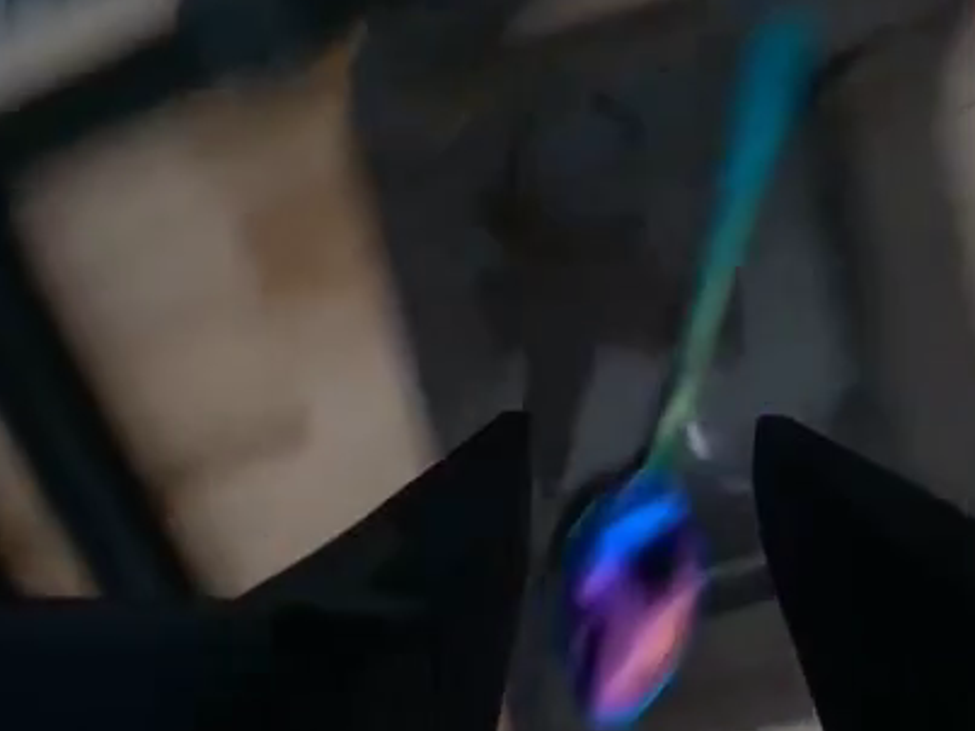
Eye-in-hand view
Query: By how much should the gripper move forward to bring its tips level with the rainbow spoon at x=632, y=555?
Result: 0.104m
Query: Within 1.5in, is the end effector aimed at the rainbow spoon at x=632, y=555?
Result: no
